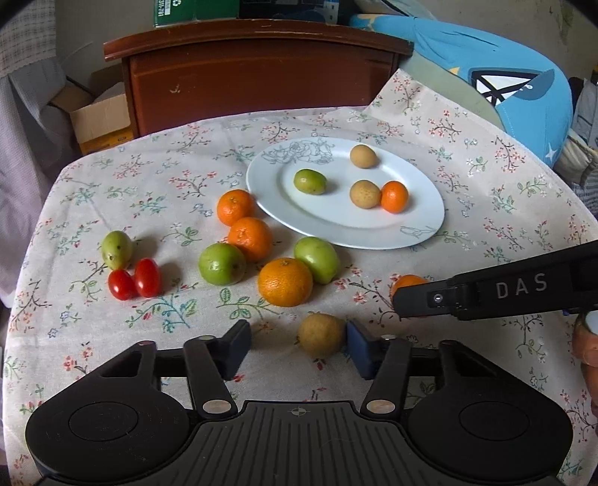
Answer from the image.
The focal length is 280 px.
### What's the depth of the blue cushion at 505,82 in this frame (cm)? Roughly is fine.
25 cm.

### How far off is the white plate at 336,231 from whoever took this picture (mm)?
219 mm.

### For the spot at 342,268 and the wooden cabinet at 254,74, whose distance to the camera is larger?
The wooden cabinet at 254,74.

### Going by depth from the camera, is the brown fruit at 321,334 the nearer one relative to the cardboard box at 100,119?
Yes.

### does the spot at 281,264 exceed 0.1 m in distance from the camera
Yes.

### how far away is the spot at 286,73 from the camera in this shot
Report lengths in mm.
375 mm.

